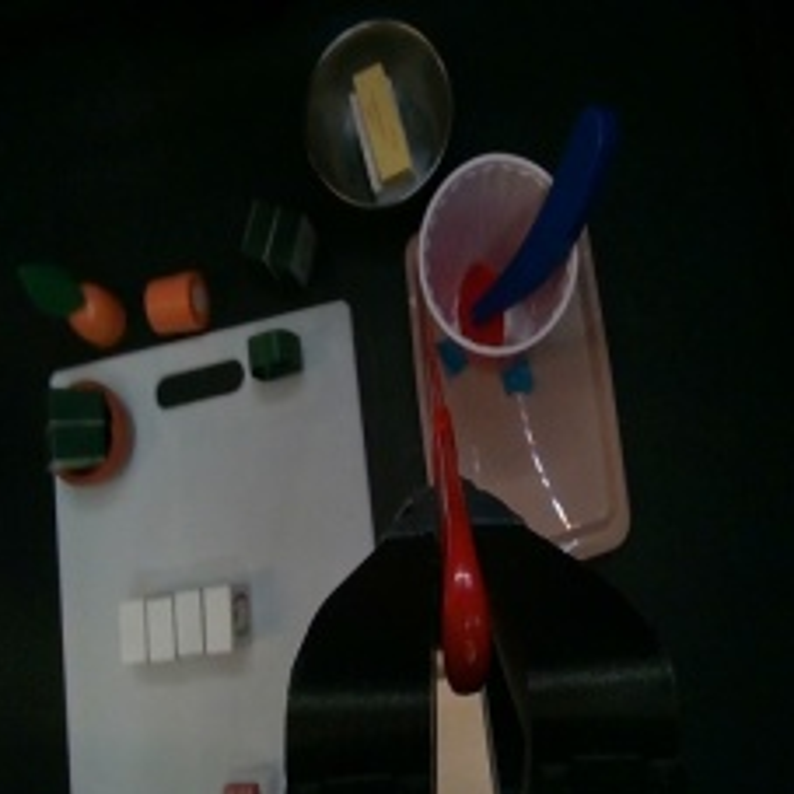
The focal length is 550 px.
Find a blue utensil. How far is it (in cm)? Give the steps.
Location: (561, 218)
Opposite edges: (540, 215), (579, 237)
Apparent size = sqrt((579 - 540)**2 + (237 - 215)**2) = 45 px
True size ~ 2.6 cm
Distance from the camera = focal length * true size / apparent size = 550 * 2.6 / 45 = 31.8 cm
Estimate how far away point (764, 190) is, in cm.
44.9
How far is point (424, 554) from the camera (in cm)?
10.3
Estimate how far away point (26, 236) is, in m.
0.529
